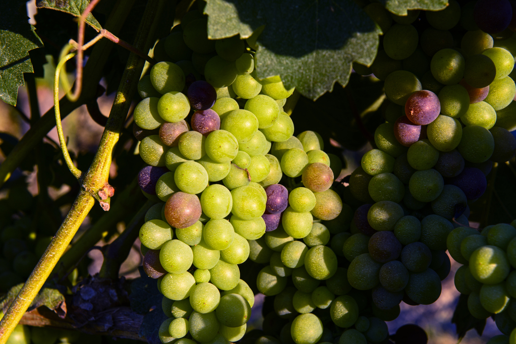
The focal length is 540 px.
The camera depth at the grape at (489,265) is 6.3in.
To grasp the grape at (489,265), the gripper must open about 0.5in.
